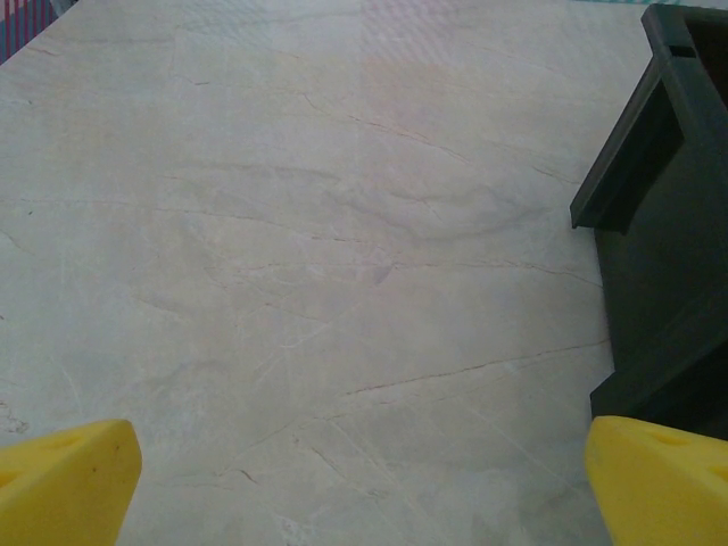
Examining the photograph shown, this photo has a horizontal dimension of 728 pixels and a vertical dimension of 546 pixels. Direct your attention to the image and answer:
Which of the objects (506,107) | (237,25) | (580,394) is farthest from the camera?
(237,25)

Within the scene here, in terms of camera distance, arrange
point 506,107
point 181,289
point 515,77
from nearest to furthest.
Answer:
point 181,289 → point 506,107 → point 515,77

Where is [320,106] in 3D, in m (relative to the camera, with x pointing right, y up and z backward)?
(-0.021, 0.097, -0.256)

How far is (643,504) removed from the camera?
7.6 centimetres

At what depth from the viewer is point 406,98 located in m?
0.261

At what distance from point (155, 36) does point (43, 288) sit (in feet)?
0.703

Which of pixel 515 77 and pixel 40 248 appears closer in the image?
pixel 40 248

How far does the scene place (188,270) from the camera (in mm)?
184

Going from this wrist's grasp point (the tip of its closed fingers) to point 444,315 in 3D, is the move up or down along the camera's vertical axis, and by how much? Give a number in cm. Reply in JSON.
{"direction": "up", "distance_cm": 1.9}

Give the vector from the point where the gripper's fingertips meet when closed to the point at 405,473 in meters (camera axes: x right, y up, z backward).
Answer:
(0.014, -0.026, -0.045)

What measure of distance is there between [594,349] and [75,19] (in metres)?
0.396

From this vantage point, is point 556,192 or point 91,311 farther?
point 556,192

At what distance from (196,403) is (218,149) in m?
0.137

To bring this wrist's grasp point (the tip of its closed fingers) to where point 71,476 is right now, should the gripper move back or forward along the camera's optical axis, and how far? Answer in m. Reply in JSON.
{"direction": "back", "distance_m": 0.019}

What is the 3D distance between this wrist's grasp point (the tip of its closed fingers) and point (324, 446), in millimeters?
54

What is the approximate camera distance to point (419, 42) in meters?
0.302

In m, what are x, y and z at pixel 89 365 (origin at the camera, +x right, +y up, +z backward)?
(-0.096, -0.033, -0.158)

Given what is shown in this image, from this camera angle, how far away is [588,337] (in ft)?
0.545

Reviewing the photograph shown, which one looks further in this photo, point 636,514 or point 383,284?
point 383,284

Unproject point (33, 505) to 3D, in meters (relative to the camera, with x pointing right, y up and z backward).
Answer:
(-0.048, -0.034, -0.065)

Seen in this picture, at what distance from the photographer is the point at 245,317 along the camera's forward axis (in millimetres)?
171

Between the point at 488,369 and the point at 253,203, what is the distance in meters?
0.127

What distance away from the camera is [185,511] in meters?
0.131

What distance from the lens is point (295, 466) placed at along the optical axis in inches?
5.45

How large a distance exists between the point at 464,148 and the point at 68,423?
0.209 m

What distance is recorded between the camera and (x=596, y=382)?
6.12 inches
